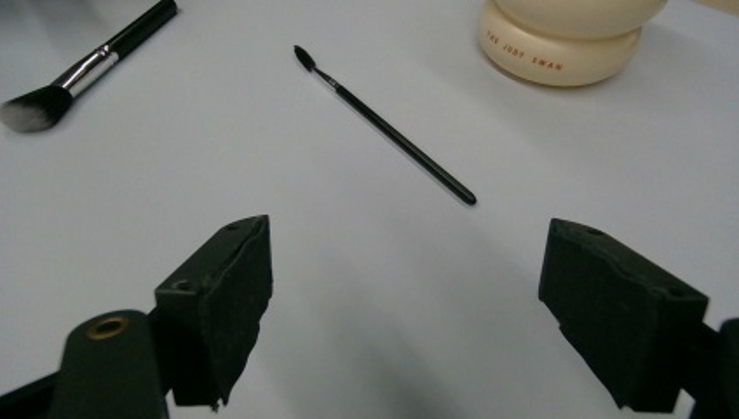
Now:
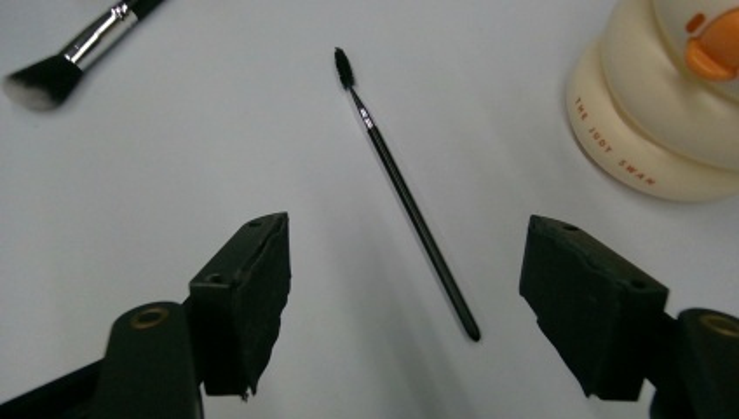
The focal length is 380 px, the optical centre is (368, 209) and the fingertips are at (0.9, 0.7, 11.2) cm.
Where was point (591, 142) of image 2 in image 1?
[507, 56]
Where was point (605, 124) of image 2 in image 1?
[512, 36]
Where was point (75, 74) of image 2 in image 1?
[67, 98]
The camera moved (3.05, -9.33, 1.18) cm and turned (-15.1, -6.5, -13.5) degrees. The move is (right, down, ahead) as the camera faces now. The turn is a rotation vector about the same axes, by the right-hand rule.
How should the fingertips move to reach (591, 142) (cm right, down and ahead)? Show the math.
Same point in image 1: (507, 56)
Lens distortion: small
With the camera's turn undone = (507, 56) rotated by (15.1, 6.5, 13.5) degrees = (637, -37)
Disparity in y = -37 - 142 = -179 px
Pixels from centre = -37 - 209 = -246 px
Depth = (focal length · move down - pixels from centre · move ahead) / disparity = (380 · (-9.33) - (-246) · 1.18) / (-179) = (-3545.4 - (-290.28)) / (-179) = -3255.12 / (-179) = 18.2 cm
Right of the camera = (x - centre x) · depth / focal length = (591 - 368) · 18.2 / 380 = 10.7 cm
Down from the camera = (y - centre y) · depth / focal length = (142 - 209) · 18.2 / 380 = -3.2 cm
Offset = (right, down, depth) - fingertips = (10.7, -3.2, 18.2) - (0.9, 0.7, 11.2) = (9.8, -3.9, 7.0) cm
Between the fingers? no
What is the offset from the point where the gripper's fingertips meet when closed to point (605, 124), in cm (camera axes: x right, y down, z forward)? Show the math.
Same point in image 1: (512, 36)
Lens distortion: small
With the camera's turn undone = (512, 36) rotated by (15.1, 6.5, 13.5) degrees = (654, -64)
Disparity in y = -64 - 124 = -188 px
Pixels from centre = -64 - 209 = -273 px
Depth = (focal length · move down - pixels from centre · move ahead) / disparity = (380 · (-9.33) - (-273) · 1.18) / (-188) = (-3545.4 - (-322.14)) / (-188) = -3223.26 / (-188) = 17.1 cm
Right of the camera = (x - centre x) · depth / focal length = (605 - 368) · 17.1 / 380 = 10.7 cm
Down from the camera = (y - centre y) · depth / focal length = (124 - 209) · 17.1 / 380 = -3.8 cm
Offset = (right, down, depth) - fingertips = (10.7, -3.8, 17.1) - (0.9, 0.7, 11.2) = (9.8, -4.5, 5.9) cm
Between the fingers? no
